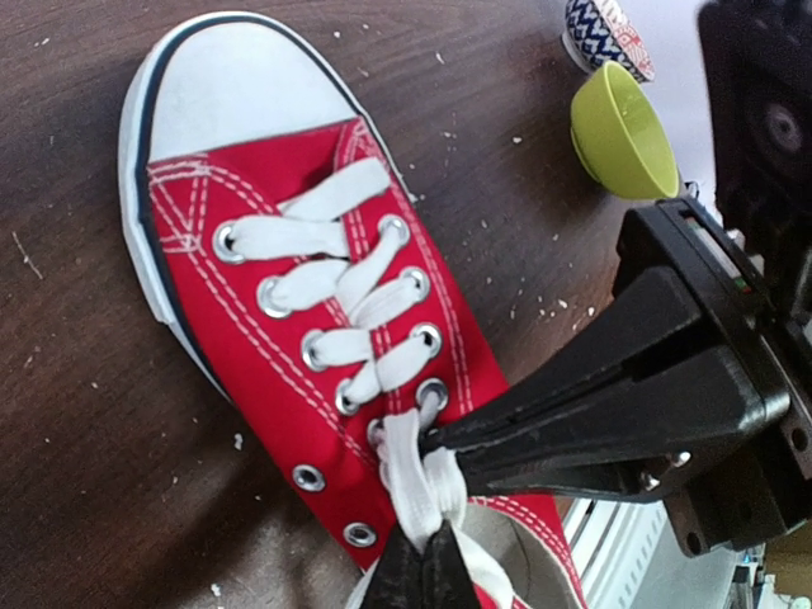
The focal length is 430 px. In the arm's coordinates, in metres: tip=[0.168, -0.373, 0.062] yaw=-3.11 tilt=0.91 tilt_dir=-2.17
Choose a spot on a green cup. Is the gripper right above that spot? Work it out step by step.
Green cup: at (622, 127)
Going straight down, the gripper lands at: (326, 505)
Gap right in the picture ≈ 0.156 m
Gap up in the picture ≈ 0.205 m
Picture right, in the arm's axes = (cos(yaw), sin(yaw)) = (cos(-3.11), sin(-3.11)) = (-1.000, -0.032)
Picture up, in the arm's axes = (-sin(yaw), cos(yaw)) = (0.032, -1.000)
Move = gap right * picture right + gap up * picture up = 0.156 * (-1.000, -0.032) + 0.205 * (0.032, -1.000) = (-0.149, -0.210) m
New position = tip + move = (0.168, -0.373) + (-0.149, -0.210) = (0.019, -0.583) m
Length of the move = sqrt((-0.149)^2 + (-0.210)^2) = 0.257 m
Lined up (within 0.02 m)? 0.257 >= 0.02, so no
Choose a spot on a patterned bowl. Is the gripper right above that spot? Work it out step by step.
Patterned bowl: at (608, 28)
Going straight down, the gripper lands at: (326, 505)
Gap right in the picture ≈ 0.179 m
Gap up in the picture ≈ 0.325 m
Picture right, in the arm's axes = (cos(yaw), sin(yaw)) = (cos(-3.11), sin(-3.11)) = (-1.000, -0.032)
Picture up, in the arm's axes = (-sin(yaw), cos(yaw)) = (0.032, -1.000)
Move = gap right * picture right + gap up * picture up = 0.179 * (-1.000, -0.032) + 0.325 * (0.032, -1.000) = (-0.169, -0.331) m
New position = tip + move = (0.168, -0.373) + (-0.169, -0.331) = (-0.001, -0.704) m
Length of the move = sqrt((-0.169)^2 + (-0.331)^2) = 0.372 m
Lined up (within 0.02 m)? 0.372 >= 0.02, so no
